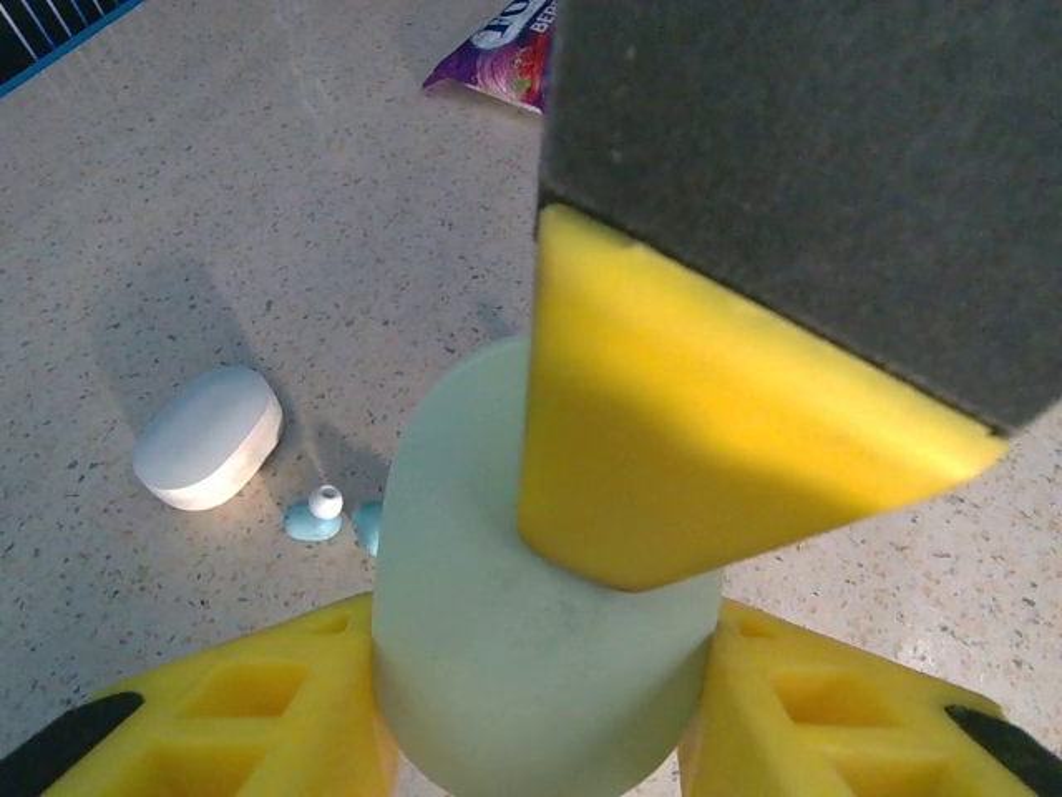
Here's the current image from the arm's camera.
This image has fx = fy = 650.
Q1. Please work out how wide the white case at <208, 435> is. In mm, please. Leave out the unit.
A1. 58

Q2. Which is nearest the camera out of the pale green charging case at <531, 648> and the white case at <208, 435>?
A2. pale green charging case

